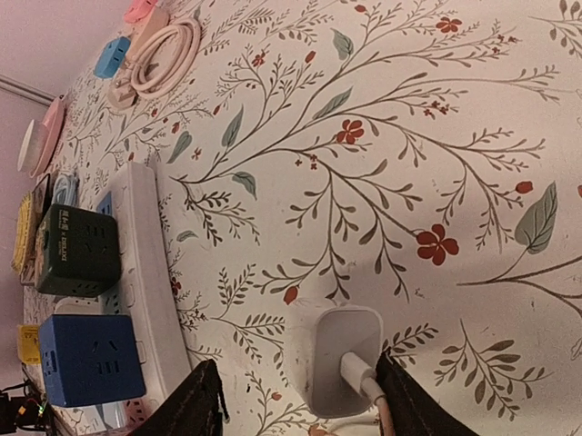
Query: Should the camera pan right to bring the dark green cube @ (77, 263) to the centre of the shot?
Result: no
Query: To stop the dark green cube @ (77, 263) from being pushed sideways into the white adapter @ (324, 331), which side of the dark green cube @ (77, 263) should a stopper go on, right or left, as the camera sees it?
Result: right
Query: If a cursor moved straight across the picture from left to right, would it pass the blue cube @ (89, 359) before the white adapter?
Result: yes
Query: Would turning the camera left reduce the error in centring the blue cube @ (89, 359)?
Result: yes
